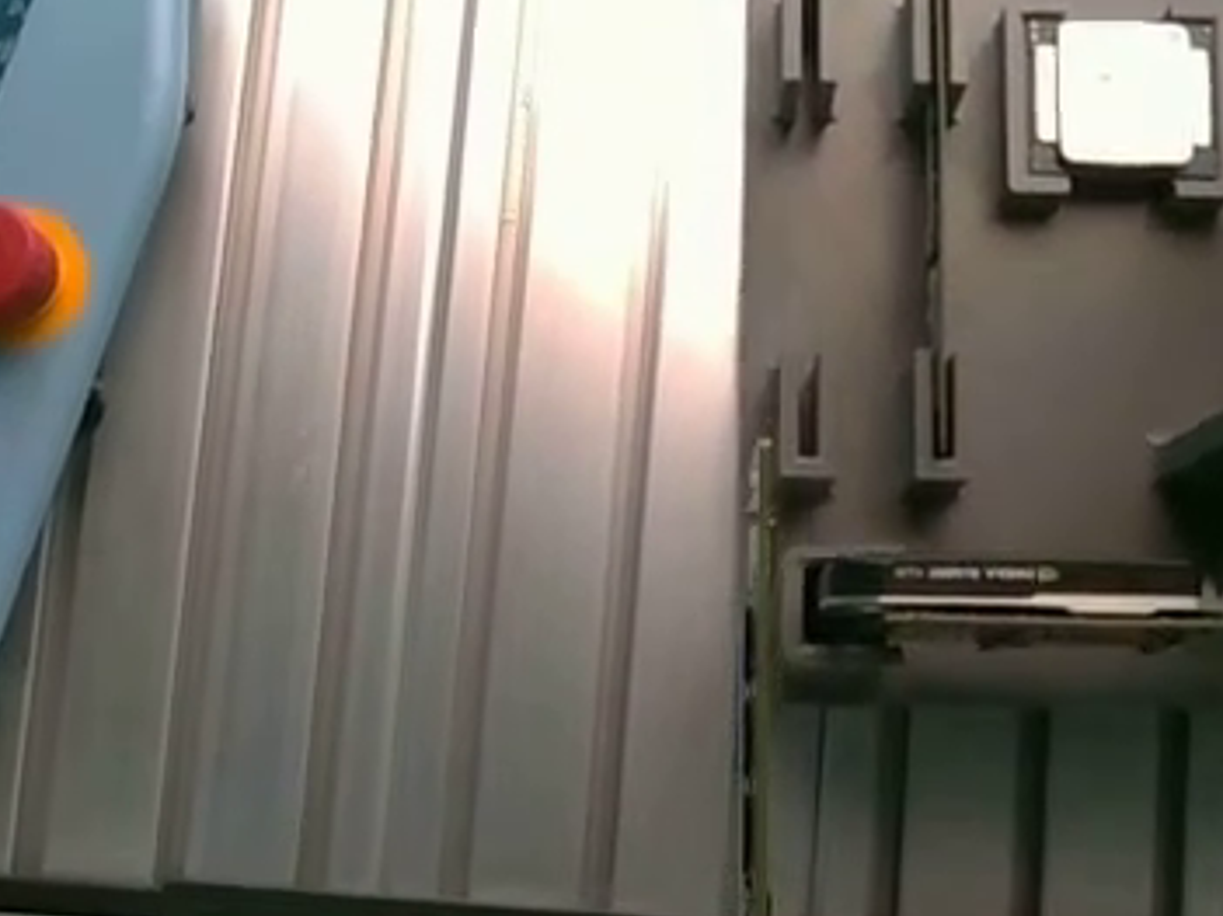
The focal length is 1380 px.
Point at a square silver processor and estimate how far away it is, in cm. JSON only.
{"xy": [1120, 88], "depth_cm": 38.4}
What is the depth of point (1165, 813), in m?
0.385
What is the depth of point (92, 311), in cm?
35.5
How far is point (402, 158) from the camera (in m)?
0.401
